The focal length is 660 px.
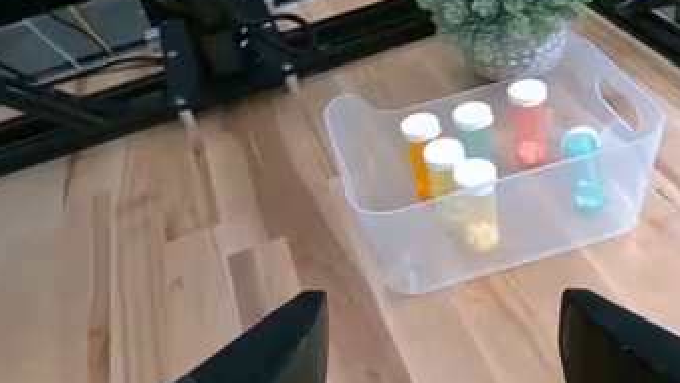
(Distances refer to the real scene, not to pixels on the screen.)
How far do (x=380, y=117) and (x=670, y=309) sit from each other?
0.782 ft

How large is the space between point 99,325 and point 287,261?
0.134 meters

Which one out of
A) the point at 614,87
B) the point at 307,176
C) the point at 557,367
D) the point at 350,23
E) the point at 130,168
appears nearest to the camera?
the point at 557,367

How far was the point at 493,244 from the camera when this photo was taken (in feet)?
1.290

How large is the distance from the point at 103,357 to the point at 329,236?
0.168m

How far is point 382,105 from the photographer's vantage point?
1.932 feet

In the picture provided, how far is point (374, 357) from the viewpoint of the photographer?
1.256 feet

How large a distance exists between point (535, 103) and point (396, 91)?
18.0 centimetres

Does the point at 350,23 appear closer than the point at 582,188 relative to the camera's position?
No

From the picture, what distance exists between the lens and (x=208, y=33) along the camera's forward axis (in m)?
0.623

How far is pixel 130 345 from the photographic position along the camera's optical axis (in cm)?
43.4

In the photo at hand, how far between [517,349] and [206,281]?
0.220 m

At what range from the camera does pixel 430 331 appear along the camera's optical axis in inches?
15.30

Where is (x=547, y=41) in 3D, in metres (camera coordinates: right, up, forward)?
(0.169, 0.122, 0.519)

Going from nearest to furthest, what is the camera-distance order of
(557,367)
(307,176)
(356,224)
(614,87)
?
(557,367) < (614,87) < (356,224) < (307,176)

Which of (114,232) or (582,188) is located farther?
(114,232)

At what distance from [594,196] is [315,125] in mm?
274

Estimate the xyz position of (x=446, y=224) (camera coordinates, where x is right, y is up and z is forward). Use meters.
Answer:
(0.062, -0.019, 0.372)

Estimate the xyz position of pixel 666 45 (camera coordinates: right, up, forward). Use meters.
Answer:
(0.285, 0.127, 0.548)

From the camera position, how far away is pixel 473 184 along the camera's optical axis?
0.393 metres

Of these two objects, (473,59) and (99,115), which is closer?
(473,59)

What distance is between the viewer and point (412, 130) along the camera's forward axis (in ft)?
1.456

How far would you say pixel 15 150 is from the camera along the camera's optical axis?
63.8 centimetres
